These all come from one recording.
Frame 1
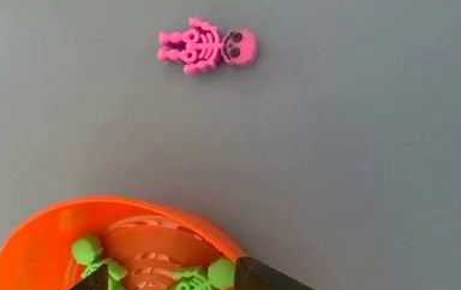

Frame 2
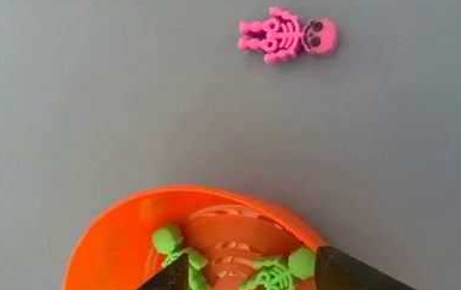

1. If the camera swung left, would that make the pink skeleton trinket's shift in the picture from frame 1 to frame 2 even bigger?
Yes
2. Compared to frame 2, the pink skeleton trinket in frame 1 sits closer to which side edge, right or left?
Left
